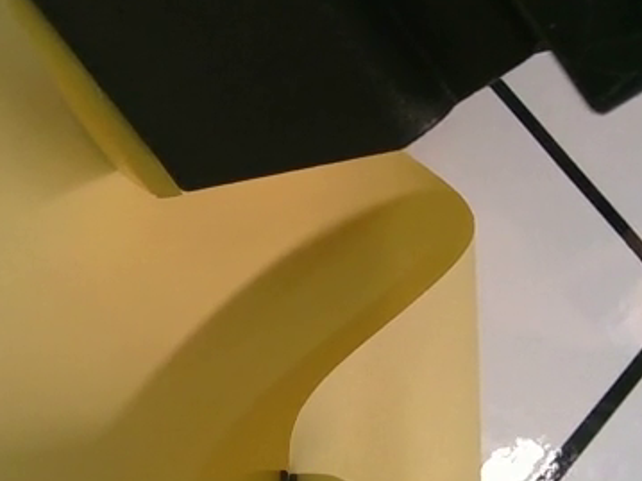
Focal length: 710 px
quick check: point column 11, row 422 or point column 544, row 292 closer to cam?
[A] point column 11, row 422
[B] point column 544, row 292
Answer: A
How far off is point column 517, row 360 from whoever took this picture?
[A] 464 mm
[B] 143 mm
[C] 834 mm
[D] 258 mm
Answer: B
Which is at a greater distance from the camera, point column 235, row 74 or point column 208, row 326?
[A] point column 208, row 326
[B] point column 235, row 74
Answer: A
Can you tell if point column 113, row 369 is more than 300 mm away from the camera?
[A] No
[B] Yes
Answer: A
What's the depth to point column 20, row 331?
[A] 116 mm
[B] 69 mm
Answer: A
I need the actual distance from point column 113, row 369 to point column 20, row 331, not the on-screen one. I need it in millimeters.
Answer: 17 mm
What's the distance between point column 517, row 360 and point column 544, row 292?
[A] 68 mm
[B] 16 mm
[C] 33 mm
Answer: B
